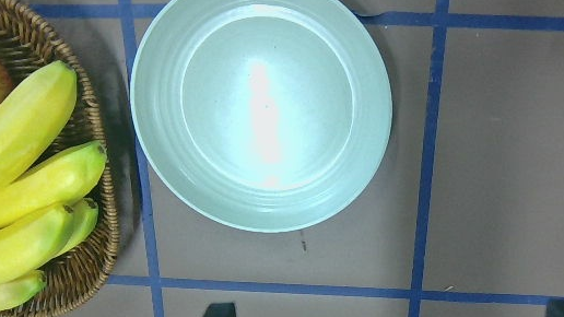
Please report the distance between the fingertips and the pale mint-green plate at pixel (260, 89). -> about 27.6 cm
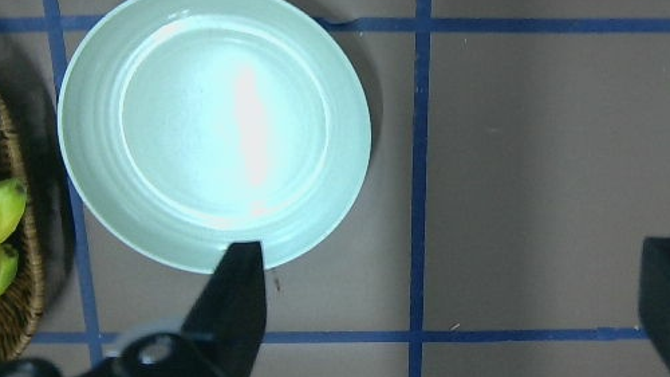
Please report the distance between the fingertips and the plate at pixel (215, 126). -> about 29.7 cm
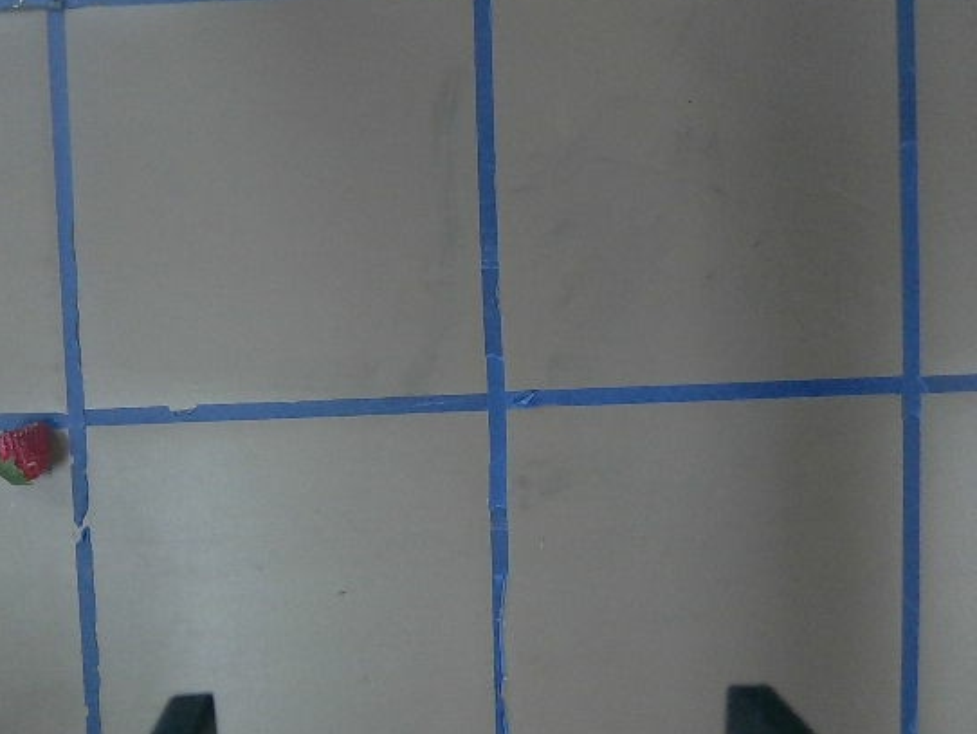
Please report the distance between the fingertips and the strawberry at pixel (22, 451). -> about 37.3 cm
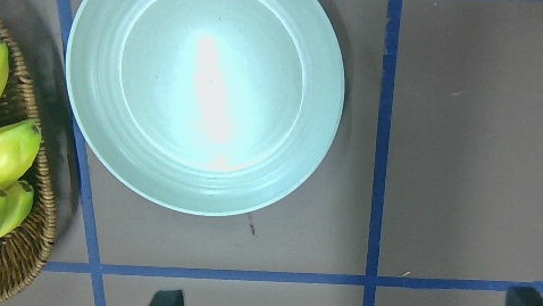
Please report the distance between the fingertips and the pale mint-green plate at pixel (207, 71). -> about 26.8 cm
